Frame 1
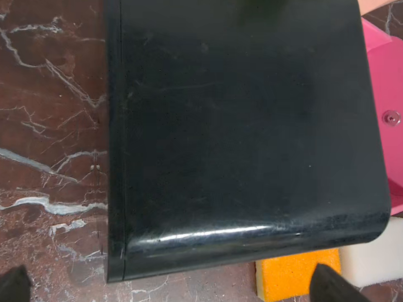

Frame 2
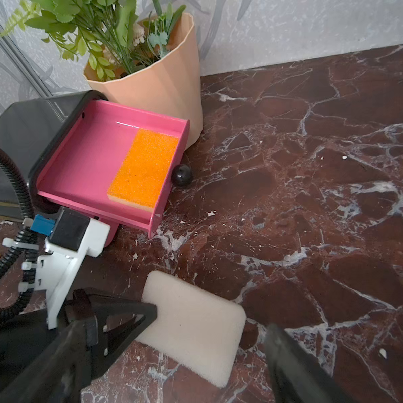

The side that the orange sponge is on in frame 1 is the right.
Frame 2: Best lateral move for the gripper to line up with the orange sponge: left.
